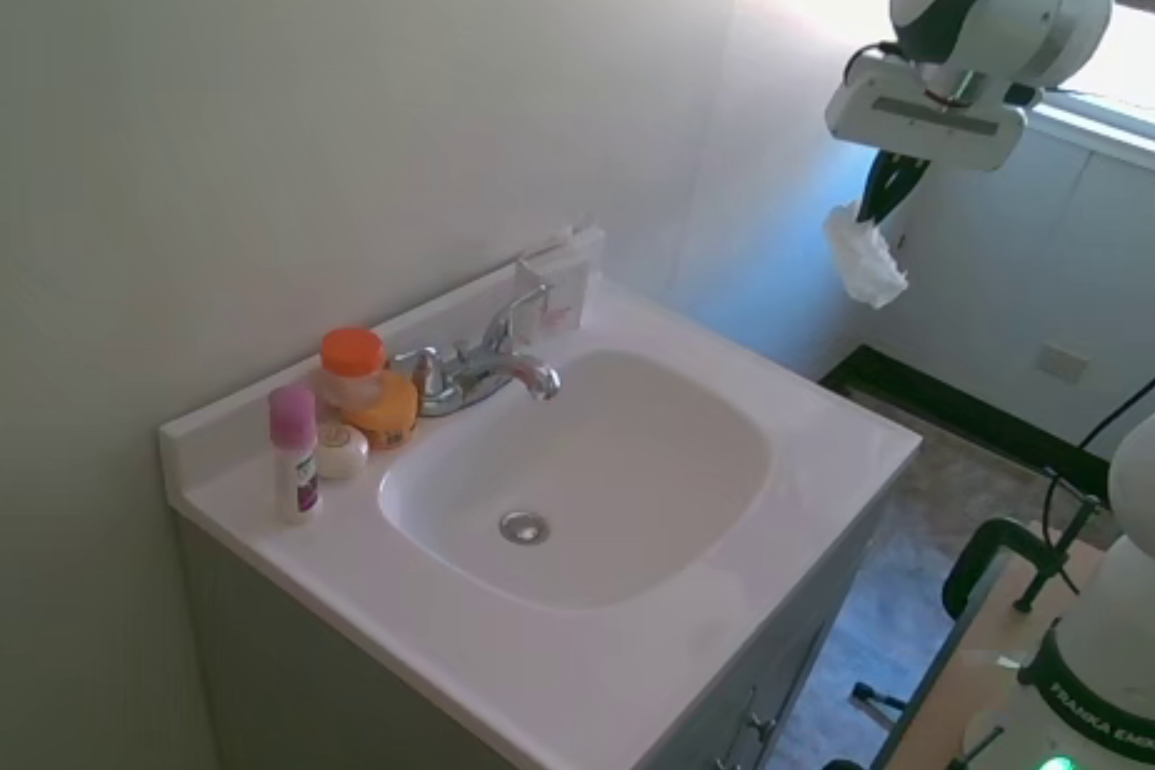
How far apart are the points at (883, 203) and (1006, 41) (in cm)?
26.8
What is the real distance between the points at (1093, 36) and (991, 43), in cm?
8.3
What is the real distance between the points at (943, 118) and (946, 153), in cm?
3.9
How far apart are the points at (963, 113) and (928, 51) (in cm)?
19.8
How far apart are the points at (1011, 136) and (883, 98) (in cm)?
14.6
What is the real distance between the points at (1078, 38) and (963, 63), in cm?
8.7
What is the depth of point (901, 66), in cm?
94.4
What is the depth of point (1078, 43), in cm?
80.1
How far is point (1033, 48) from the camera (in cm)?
80.2
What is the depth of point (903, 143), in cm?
99.5
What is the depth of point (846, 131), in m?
0.98
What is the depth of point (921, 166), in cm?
102.5
